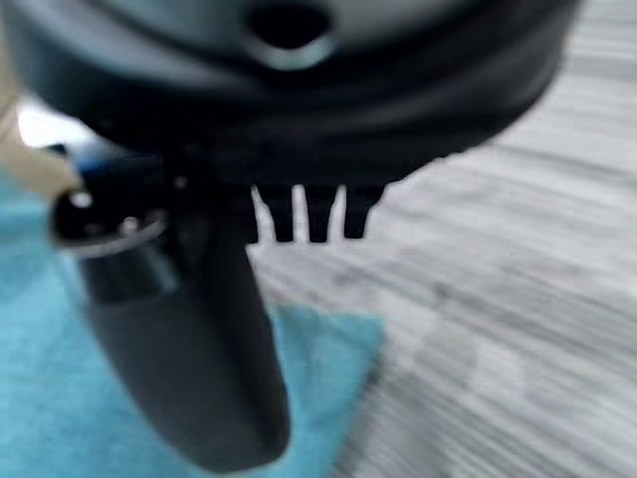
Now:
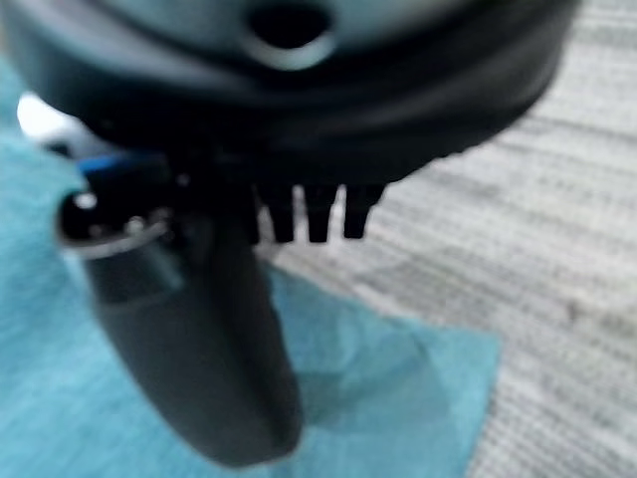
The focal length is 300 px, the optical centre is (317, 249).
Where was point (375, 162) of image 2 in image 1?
on the gripper
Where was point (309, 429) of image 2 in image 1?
hidden
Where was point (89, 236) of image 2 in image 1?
on the gripper
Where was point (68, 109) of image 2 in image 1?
on the gripper
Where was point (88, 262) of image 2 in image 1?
on the gripper
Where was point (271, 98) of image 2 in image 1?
on the gripper
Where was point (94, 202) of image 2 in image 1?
on the gripper
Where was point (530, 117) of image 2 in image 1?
hidden
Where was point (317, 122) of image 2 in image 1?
on the gripper
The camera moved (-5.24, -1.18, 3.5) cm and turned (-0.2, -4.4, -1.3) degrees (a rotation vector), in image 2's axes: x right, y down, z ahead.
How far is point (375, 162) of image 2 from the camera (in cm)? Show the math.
Match in image 1: it moves with the camera, so can't triangulate
Estimated depth: about 6.2 cm
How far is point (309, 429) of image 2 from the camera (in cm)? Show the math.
Match in image 1: hidden, so can't triangulate
Estimated depth: about 15.4 cm
